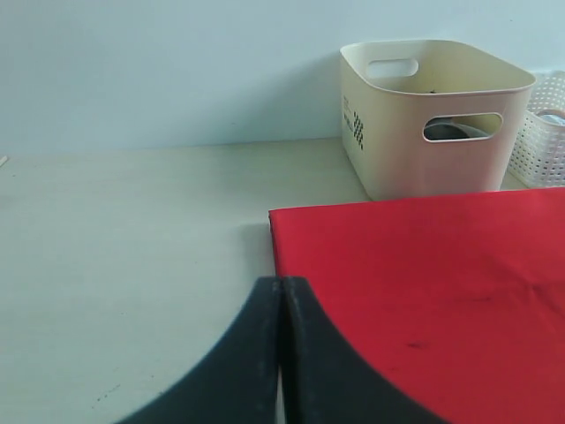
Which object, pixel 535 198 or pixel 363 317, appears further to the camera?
pixel 535 198

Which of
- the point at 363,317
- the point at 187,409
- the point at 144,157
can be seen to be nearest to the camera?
the point at 187,409

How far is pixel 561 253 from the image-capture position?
0.41 meters

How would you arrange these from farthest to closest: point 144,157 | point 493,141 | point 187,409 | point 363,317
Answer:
1. point 144,157
2. point 493,141
3. point 363,317
4. point 187,409

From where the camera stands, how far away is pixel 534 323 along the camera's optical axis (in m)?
0.35

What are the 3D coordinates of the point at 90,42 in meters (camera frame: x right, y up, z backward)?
(-0.255, 0.200, -0.587)

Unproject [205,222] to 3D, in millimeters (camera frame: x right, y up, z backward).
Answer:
(-87, -34, -499)

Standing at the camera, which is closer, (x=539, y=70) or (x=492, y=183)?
(x=492, y=183)

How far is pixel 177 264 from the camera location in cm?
43.6

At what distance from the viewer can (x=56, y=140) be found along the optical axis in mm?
659

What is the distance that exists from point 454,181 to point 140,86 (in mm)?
439

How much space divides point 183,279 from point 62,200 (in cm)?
23.7

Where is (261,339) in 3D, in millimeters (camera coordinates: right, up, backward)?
(-4, -28, -83)

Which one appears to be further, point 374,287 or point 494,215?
point 494,215

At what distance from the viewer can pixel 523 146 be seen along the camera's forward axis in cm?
54.1

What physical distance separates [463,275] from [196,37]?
17.60 inches

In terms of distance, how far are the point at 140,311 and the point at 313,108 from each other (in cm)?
40.3

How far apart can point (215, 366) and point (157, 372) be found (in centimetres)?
28.8

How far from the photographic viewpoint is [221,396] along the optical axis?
2.53 inches

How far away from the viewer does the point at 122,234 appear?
1.587 feet

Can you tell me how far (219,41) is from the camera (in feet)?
1.97

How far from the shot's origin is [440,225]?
0.45 metres

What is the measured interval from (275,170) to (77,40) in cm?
31.6
